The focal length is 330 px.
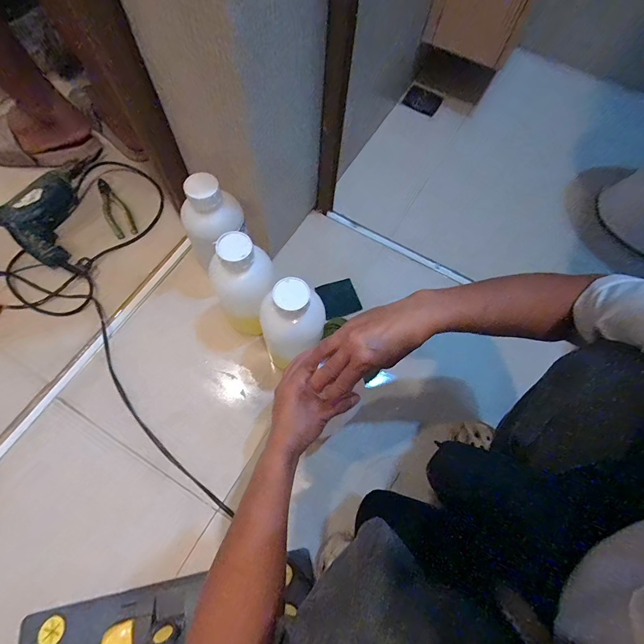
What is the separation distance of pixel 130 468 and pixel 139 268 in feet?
1.262

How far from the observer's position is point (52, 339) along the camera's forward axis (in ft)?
2.068

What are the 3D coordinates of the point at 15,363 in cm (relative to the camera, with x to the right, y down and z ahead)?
(-55.8, 7.5, 60.9)

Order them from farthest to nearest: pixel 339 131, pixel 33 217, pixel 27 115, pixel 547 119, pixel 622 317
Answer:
pixel 27 115 > pixel 33 217 > pixel 339 131 > pixel 547 119 > pixel 622 317

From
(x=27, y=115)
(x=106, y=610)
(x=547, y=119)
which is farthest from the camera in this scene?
(x=27, y=115)

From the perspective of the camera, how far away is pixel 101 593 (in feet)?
1.550

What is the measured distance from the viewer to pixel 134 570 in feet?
1.603

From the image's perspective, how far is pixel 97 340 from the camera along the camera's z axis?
63.3cm

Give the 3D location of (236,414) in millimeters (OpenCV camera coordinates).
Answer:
(-152, 166, 597)

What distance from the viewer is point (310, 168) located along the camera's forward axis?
2.181 ft

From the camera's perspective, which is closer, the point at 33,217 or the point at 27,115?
the point at 33,217

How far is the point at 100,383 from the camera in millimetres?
592

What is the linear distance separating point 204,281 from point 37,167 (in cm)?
58.2

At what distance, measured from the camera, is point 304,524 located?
1.697 feet

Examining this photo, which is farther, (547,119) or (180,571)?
(180,571)

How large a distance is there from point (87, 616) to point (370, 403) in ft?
1.634

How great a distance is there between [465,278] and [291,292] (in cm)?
47.7

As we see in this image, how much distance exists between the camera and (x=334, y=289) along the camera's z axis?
675 millimetres

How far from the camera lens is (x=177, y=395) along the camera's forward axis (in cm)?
59.4

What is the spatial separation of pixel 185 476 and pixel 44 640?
0.244 meters

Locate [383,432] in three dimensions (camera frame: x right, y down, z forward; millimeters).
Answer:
(105, 188, 567)

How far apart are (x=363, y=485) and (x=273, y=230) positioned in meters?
0.536

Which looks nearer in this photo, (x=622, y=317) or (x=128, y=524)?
(x=622, y=317)
